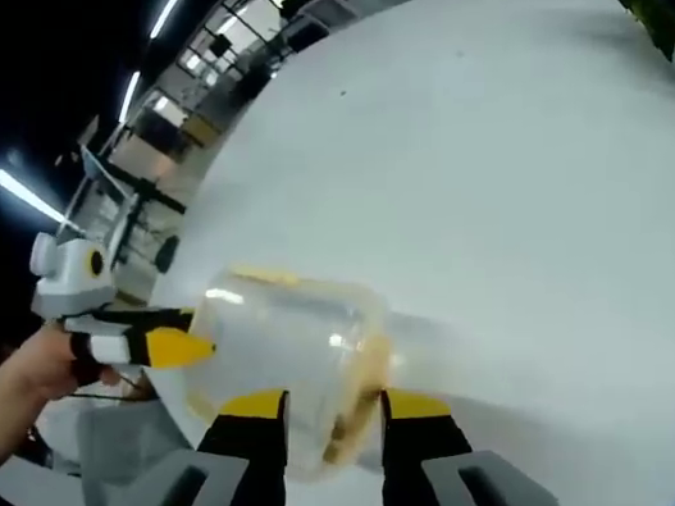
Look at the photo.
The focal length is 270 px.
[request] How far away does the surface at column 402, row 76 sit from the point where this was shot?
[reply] Maybe 33.0 cm.
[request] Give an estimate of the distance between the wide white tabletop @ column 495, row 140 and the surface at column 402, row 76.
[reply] approx 21.3 cm
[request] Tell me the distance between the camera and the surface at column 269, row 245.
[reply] Depth: 32.4 cm.
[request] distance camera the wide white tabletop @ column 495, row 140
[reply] It's 19.7 cm away.
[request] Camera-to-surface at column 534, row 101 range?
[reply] I'd estimate 18.2 cm.
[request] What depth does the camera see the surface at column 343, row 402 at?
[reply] Estimated at 10.7 cm.
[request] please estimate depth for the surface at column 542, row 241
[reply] Roughly 14.4 cm from the viewpoint.
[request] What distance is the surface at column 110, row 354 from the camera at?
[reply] Around 13.1 cm.
